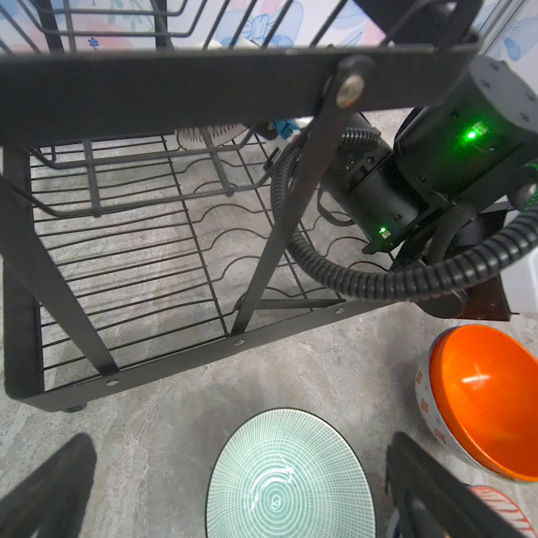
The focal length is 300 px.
Prompt: The orange bowl at (497,400) never gets reached by a sideways scan starting at the image centre if the scan goes which way, right or left?
Response: left

Prompt: If this image were split down the middle into two tiles, which tile would lack the part of the rack at (144,88), left or right?
Response: right

